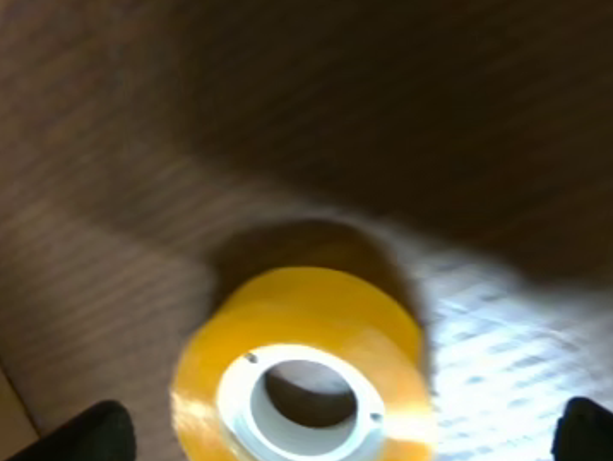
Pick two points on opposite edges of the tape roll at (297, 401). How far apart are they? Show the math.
True span ≈ 5.5 cm
Edges: (172, 421), (423, 382)
Span in the image = sqrt((423 - 172)^2 + (421 - 382)^2) = 254 px
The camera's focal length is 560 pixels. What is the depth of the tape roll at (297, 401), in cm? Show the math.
Distance = focal length * true span / span in the image = 560 * 5.5 / 254 = 12.1 cm
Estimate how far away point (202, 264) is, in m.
0.129
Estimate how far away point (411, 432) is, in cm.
11.1
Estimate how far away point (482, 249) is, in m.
0.116
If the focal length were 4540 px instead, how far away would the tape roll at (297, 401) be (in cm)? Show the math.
Distance = focal length * true span / span in the image = 4540 * 5.5 / 254 = 98.3 cm
